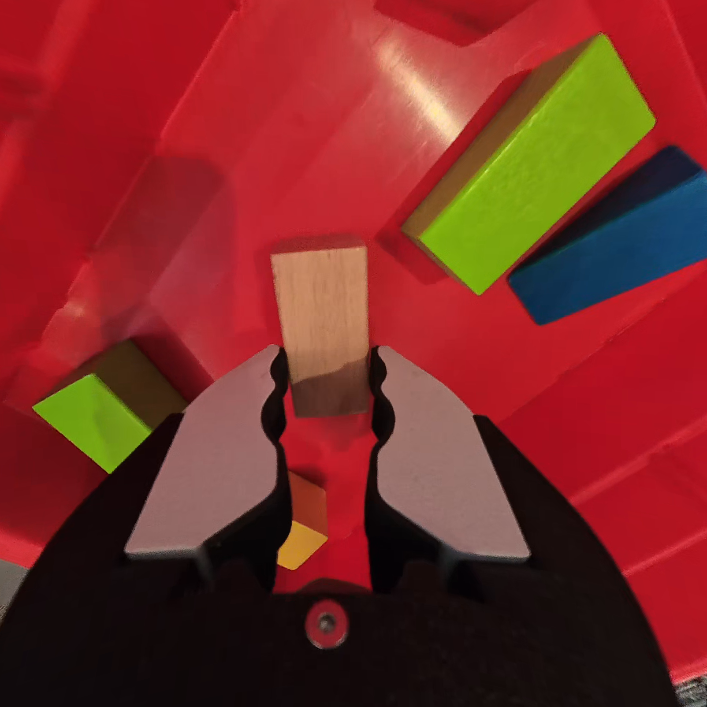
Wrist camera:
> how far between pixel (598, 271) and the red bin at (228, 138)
14.0cm
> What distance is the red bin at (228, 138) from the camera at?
12.0cm
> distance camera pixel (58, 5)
6.3cm
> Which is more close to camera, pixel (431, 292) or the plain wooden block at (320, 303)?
the plain wooden block at (320, 303)
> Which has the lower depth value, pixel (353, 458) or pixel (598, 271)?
pixel (598, 271)
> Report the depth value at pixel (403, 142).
12.7cm
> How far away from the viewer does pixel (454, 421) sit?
9.2cm
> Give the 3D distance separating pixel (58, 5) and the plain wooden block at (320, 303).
7.9cm
